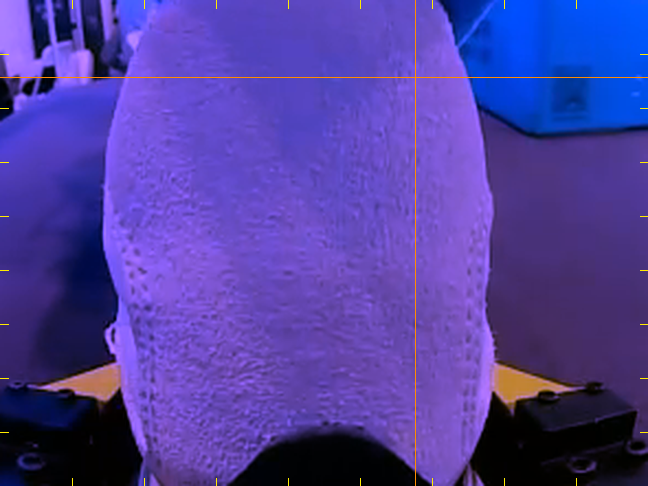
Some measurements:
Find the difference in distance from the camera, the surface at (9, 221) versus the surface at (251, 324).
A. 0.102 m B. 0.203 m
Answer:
B. 0.203 m
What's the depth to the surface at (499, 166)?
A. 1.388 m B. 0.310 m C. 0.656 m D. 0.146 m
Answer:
B. 0.310 m
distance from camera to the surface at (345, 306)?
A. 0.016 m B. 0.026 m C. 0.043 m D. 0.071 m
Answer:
D. 0.071 m
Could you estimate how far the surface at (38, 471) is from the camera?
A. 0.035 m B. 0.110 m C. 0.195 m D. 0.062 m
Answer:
D. 0.062 m
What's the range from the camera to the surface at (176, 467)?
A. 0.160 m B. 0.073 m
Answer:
B. 0.073 m
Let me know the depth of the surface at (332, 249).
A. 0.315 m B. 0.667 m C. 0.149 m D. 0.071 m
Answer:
D. 0.071 m
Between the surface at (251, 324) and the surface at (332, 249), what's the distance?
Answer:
0.017 m
